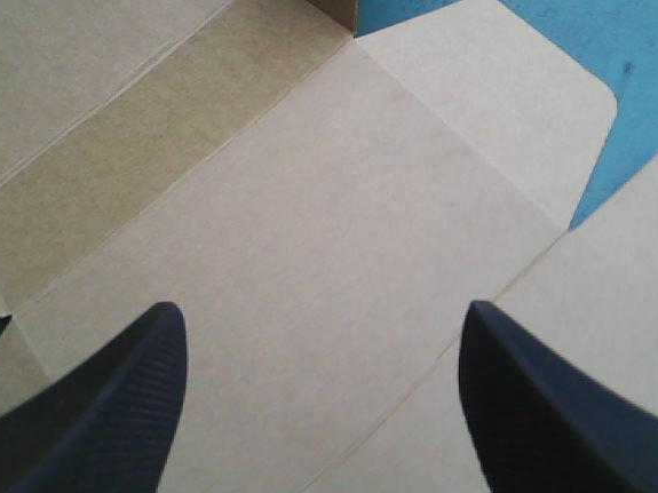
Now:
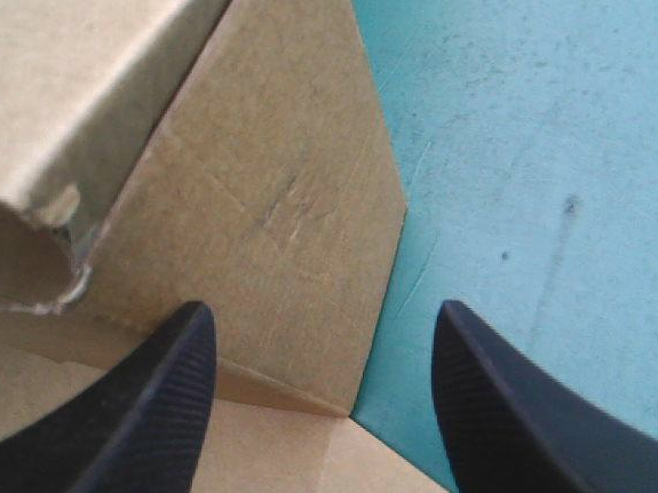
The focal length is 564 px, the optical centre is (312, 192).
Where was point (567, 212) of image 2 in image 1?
[625, 71]
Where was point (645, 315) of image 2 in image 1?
out of view
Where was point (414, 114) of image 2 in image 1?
[516, 5]
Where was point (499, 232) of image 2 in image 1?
[578, 80]
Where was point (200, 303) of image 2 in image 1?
on the gripper
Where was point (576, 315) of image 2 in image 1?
[631, 130]
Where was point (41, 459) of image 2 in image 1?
on the gripper
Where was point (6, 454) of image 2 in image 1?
on the gripper
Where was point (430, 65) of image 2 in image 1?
out of view
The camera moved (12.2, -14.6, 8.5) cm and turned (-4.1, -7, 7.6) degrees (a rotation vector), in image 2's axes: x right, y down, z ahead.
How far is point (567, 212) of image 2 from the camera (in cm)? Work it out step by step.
Same point in image 1: (625, 71)
Lens distortion: small
Corrected for the turn = (625, 71) rotated by (4.1, 7, -7.6) degrees = (706, -33)
Disparity in y = -33 - 212 = -245 px
Pixels from centre = -33 - 192 = -225 px
Depth = (focal length * move down - pixels from centre * move ahead) / disparity = (564 * (-14.6) - (-225) * 8.5) / (-245) = (-8234.4 - (-1912.5)) / (-245) = -6321.9 / (-245) = 25.8 cm
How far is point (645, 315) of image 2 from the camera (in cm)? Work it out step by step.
Same point in image 1: out of view, so can't triangulate
Depth: about 23.7 cm
